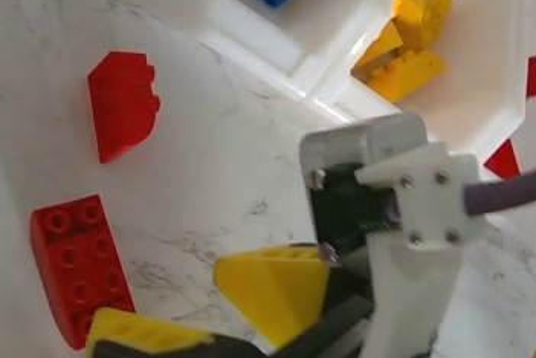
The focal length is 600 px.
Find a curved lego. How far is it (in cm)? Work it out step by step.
Position in the image: (124, 100)
Edges: (119, 51), (131, 147)
Size in the image = sqrt((131 - 119)^2 + (147 - 51)^2) = 97 px
Real size ≈ 4.7 cm
Depth = focal length * real size / size in the image = 600 * 4.7 / 97 = 29.1 cm
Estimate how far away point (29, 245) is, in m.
0.275
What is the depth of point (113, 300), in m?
0.269
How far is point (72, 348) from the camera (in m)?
0.262
